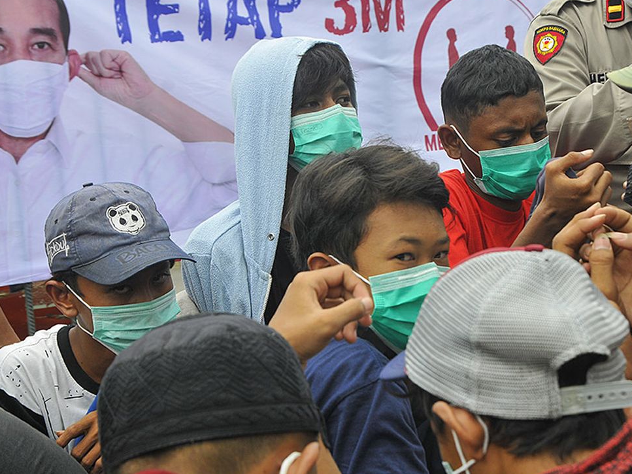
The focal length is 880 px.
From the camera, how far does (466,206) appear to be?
3515mm

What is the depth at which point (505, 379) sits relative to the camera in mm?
1491

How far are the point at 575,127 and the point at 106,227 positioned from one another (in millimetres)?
2013

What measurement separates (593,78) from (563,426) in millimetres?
2951

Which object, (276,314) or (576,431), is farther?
(276,314)

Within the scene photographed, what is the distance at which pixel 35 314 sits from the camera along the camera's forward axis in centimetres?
452

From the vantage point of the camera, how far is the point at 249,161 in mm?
3498

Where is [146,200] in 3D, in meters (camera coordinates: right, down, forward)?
(-0.63, -0.14, 3.30)

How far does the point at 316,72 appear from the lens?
140 inches

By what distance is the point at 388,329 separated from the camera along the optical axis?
2.61 metres

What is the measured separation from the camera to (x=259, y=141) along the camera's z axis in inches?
138

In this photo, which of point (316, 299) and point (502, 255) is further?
point (316, 299)

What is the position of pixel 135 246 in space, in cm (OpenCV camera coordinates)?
(-62, 3, 308)

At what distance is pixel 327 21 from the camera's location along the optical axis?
5117 mm

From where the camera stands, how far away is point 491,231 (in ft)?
11.6

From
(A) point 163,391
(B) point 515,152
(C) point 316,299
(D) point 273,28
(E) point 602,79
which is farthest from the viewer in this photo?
(D) point 273,28

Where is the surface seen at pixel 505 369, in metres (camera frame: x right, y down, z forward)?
(0.32, 0.22, 1.49)

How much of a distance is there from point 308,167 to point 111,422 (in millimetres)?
1557

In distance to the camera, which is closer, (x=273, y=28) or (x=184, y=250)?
(x=184, y=250)

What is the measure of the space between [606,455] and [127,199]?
2202 millimetres

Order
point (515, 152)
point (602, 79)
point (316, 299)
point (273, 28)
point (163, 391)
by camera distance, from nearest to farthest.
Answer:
point (163, 391) < point (316, 299) < point (515, 152) < point (602, 79) < point (273, 28)

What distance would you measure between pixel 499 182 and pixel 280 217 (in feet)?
2.87

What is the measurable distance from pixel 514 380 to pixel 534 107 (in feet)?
7.24
